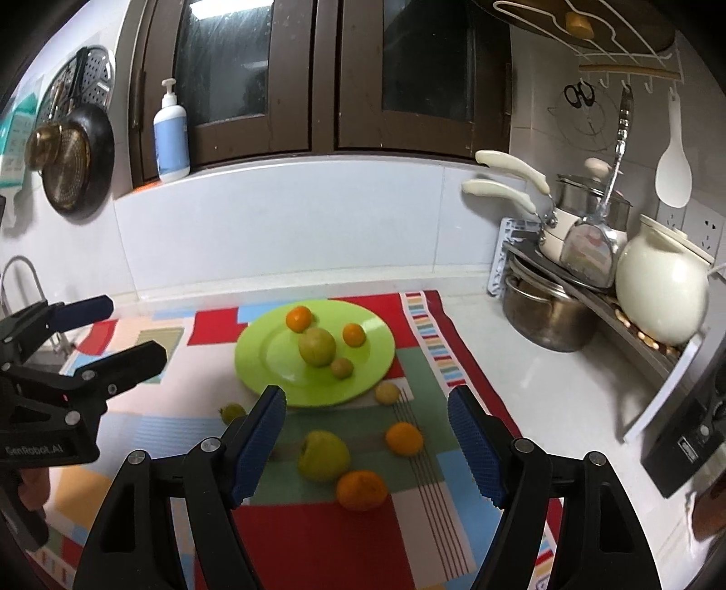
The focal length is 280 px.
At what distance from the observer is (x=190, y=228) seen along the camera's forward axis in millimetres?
383

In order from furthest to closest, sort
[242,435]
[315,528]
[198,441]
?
[198,441]
[315,528]
[242,435]

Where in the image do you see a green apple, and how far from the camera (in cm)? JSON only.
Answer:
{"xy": [323, 455], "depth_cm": 21.3}

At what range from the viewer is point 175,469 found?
5.9 centimetres

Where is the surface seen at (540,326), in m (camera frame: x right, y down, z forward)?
(0.279, 0.023, 0.390)

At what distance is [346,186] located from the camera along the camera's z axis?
40.5 centimetres

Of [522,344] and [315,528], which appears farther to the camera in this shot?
[522,344]

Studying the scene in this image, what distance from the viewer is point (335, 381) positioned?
33.3 cm

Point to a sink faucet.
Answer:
(32, 267)

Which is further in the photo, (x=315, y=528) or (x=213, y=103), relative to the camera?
(x=213, y=103)

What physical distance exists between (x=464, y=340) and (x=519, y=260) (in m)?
0.17

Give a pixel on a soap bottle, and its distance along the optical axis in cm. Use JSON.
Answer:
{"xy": [171, 136], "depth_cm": 29.7}

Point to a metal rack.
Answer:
(611, 318)

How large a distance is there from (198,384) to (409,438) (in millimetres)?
279

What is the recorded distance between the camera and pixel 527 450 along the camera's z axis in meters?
0.07

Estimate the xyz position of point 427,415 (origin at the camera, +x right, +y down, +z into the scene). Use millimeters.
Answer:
(68, 118, 300)

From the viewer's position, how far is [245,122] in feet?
1.20

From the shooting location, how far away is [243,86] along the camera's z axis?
0.33m

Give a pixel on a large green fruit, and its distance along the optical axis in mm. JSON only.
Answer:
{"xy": [316, 346], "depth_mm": 336}

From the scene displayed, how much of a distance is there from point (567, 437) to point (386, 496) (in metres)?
0.24

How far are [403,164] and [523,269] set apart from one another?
0.25 meters

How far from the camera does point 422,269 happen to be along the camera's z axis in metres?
0.51

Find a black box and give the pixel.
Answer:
(681, 454)
